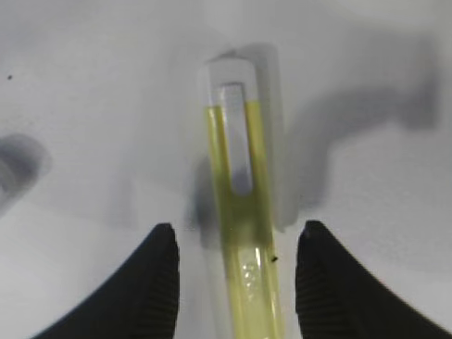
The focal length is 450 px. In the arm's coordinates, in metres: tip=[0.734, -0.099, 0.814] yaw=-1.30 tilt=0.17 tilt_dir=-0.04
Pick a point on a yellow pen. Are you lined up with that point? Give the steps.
Yellow pen: at (244, 242)
Where the gripper would land: (231, 214)
Error right in the picture ≈ 0.005 m
Error up in the picture ≈ -0.009 m
Picture right, in the arm's axes = (cos(yaw), sin(yaw)) = (cos(-1.30), sin(-1.30)) = (0.267, -0.964)
Picture up, in the arm's axes = (-sin(yaw), cos(yaw)) = (0.964, 0.267)
Move = error right * picture right + error up * picture up = 0.005 * (0.267, -0.964) + (-0.009) * (0.964, 0.267) = (-0.007, -0.007) m
Goal = tip + move = (0.734, -0.099) + (-0.007, -0.007) = (0.727, -0.106) m
Length of the move = sqrt((-0.007)^2 + (-0.007)^2) = 0.010 m
Lined up (within 0.02 m)? 0.010 < 0.02, so yes
